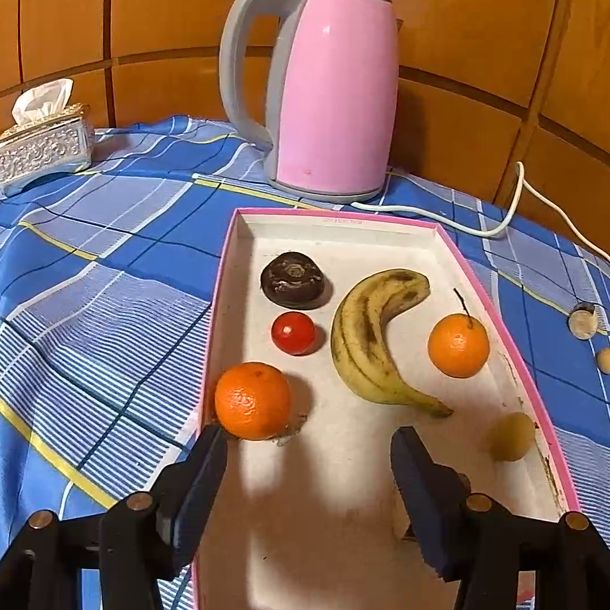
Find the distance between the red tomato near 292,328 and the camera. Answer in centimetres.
approximately 20.3 cm
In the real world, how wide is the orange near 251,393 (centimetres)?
approximately 3.5 cm
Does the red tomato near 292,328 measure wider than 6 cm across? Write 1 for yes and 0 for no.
0
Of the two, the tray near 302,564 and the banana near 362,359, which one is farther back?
the banana
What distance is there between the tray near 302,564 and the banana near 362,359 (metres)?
approximately 0.111 m
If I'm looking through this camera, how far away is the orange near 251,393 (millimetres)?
approximately 155 mm
